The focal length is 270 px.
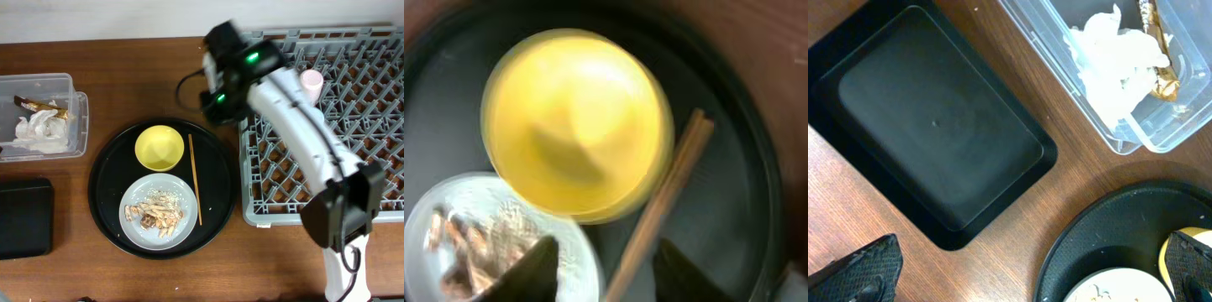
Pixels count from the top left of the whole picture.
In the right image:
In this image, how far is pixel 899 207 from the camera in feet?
1.080

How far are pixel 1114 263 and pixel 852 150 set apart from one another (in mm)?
381

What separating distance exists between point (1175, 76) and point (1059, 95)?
0.517 ft

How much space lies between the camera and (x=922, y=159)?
1.178ft

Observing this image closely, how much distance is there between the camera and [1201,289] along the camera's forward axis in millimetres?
76

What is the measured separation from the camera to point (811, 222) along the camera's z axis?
14.00 inches

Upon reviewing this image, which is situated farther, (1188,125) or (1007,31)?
(1007,31)

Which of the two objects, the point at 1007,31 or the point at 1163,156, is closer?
the point at 1007,31

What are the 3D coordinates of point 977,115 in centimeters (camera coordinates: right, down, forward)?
(-4.1, -4.6, 36.0)

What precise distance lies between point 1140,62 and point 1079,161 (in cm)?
15.1

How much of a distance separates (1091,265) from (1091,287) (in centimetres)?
3.0

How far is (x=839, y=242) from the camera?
0.360 m

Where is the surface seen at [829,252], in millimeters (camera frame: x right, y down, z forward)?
(-223, 127, 360)

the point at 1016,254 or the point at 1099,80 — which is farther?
the point at 1016,254

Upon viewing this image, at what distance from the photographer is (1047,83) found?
365 mm

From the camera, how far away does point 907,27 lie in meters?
0.346

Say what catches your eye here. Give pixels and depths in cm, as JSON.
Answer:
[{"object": "foil wrapper", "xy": [1165, 82], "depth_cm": 34.6}, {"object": "black rectangular tray", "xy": [934, 126], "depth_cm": 35.7}]

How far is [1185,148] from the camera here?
0.387 metres
